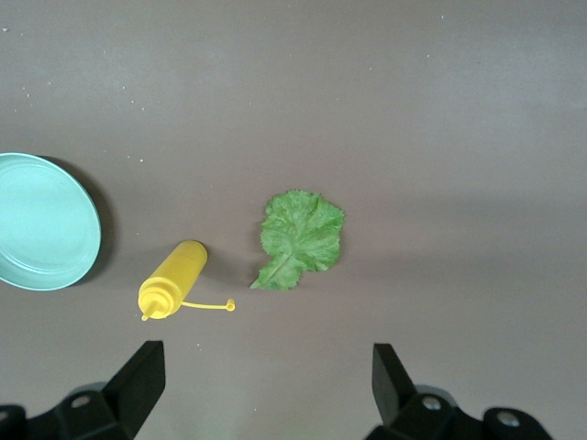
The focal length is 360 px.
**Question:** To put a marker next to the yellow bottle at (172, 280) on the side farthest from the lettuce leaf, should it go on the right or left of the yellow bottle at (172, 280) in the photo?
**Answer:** Left

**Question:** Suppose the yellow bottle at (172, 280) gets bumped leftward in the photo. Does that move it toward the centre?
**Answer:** No

